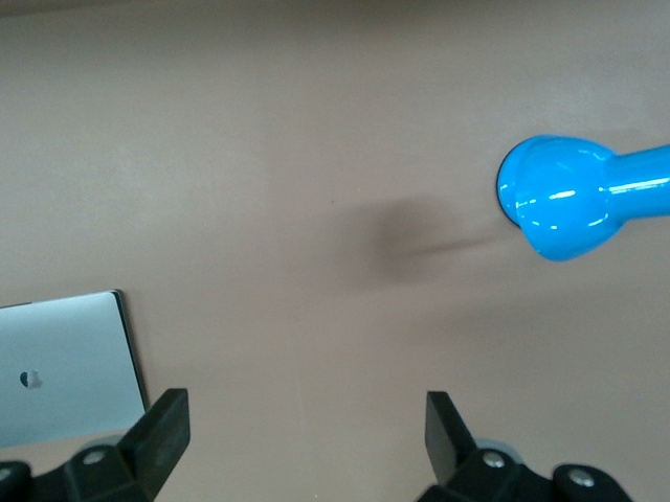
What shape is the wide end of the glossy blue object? Rounded, like a bell
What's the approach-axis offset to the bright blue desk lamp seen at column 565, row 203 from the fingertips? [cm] 19.4
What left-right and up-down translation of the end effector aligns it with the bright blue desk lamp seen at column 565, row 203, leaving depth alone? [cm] 21.1 right, 8.0 up
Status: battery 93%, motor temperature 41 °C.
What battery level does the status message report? The battery level is 93%.
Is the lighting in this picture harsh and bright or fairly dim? The lighting is fairly dim, with soft shadows on the surface.
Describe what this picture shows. A closed silver laptop and a glossy blue object with a rounded end are on a plain beige surface, with two black gripper fingers at the bottom edge.
